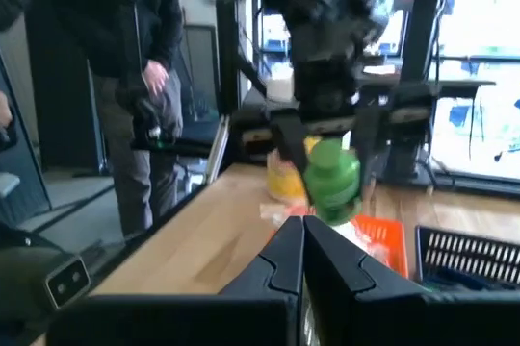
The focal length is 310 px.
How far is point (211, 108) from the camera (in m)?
2.131
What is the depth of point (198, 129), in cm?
194.0
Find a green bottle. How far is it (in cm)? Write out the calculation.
Position in the image: (331, 177)
Edge pixels: (305, 183), (358, 181)
Apparent size = sqrt((358 - 305)^2 + (183 - 181)^2) = 53 px
True size ≈ 3.7 cm
Depth = focal length * true size / apparent size = 310 * 3.7 / 53 = 21.6 cm
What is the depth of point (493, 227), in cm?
49.5
